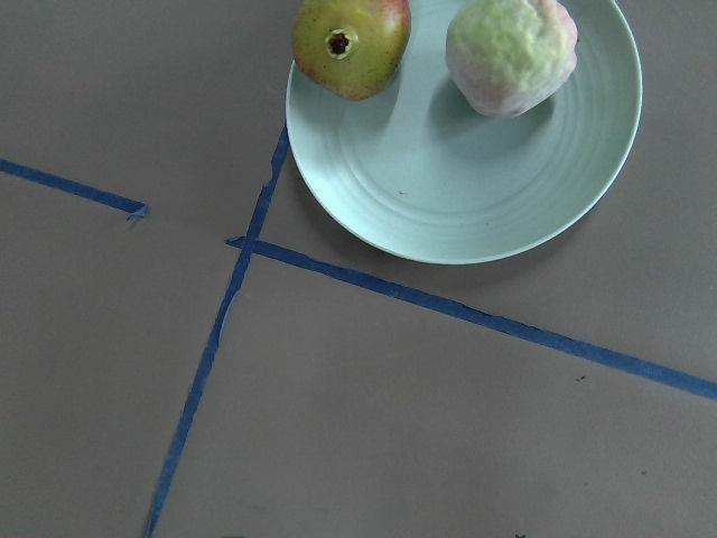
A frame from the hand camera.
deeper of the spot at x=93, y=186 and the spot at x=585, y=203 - The spot at x=93, y=186.
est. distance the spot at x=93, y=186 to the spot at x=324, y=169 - 19.6 cm.
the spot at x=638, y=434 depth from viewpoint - 31.9 cm.
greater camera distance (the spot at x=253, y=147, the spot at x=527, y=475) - The spot at x=253, y=147.
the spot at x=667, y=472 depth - 31.4 cm.
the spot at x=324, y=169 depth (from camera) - 35.5 cm.
